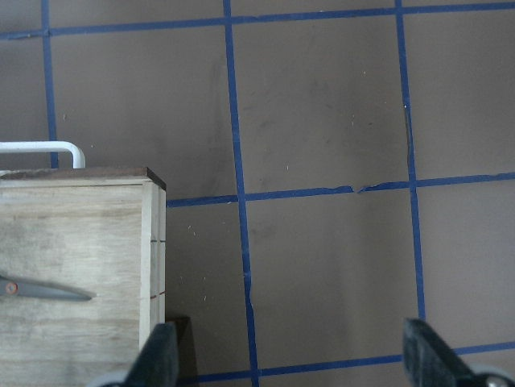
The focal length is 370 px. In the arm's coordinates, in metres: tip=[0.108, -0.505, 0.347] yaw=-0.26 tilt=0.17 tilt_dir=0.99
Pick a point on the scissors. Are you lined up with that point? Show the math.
Scissors: pixel (10, 286)
Going straight down, the gripper lands at: (257, 251)
Gap right in the picture ~ -0.257 m
Gap up in the picture ~ -0.019 m
Picture right, in the arm's axes = (cos(yaw), sin(yaw)) = (cos(-0.26), sin(-0.26)) = (0.966, -0.257)
Picture up, in the arm's axes = (-sin(yaw), cos(yaw)) = (0.257, 0.966)
Move = gap right * picture right + gap up * picture up = -0.257 * (0.966, -0.257) + (-0.019) * (0.257, 0.966) = (-0.253, 0.048) m
Target = tip + move = (0.108, -0.505) + (-0.253, 0.048) = (-0.145, -0.457) m
Distance to move = sqrt((-0.253)**2 + 0.048**2) = 0.258 m
Lined up (within 0.02 m)? 0.258 >= 0.02, so no
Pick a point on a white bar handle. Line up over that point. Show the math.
White bar handle: pixel (24, 147)
Going straight down, the gripper lands at: (257, 251)
Gap right in the picture ~ -0.236 m
Gap up in the picture ~ 0.121 m
Picture right, in the arm's axes = (cos(yaw), sin(yaw)) = (cos(-0.26), sin(-0.26)) = (0.966, -0.257)
Picture up, in the arm's axes = (-sin(yaw), cos(yaw)) = (0.257, 0.966)
Move = gap right * picture right + gap up * picture up = -0.236 * (0.966, -0.257) + 0.121 * (0.257, 0.966) = (-0.197, 0.178) m
Target = tip + move = (0.108, -0.505) + (-0.197, 0.178) = (-0.089, -0.327) m
Distance to move = sqrt((-0.197)**2 + 0.178**2) = 0.266 m
Lined up to begin with (within 0.02 m)? 0.266 >= 0.02, so no
